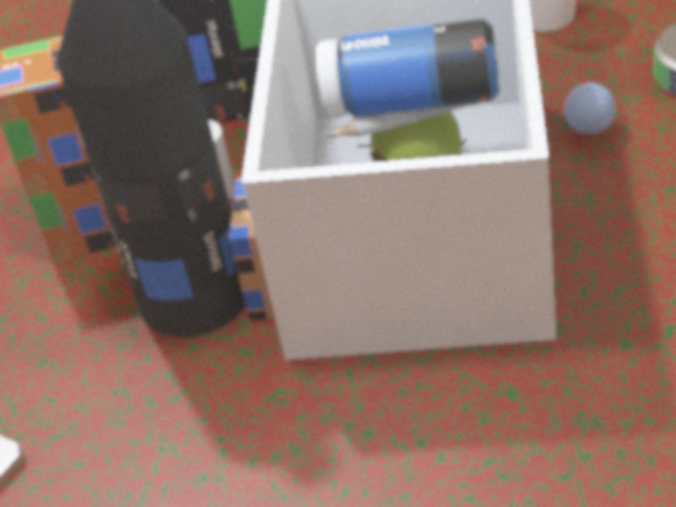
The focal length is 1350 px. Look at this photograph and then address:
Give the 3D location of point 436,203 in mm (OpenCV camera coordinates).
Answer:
(66, -33, 894)

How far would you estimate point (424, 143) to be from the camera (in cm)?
103.4

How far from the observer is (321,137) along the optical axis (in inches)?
46.96

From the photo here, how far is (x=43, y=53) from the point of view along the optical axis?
1.046 m

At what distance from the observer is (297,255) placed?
930 millimetres

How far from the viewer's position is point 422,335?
3.211 ft

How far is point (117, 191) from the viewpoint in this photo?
3.098ft

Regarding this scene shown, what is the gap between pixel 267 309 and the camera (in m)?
1.028

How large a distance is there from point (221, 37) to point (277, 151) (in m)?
0.227

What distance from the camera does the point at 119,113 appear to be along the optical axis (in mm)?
893

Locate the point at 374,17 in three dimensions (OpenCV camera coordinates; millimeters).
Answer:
(31, -200, 1138)
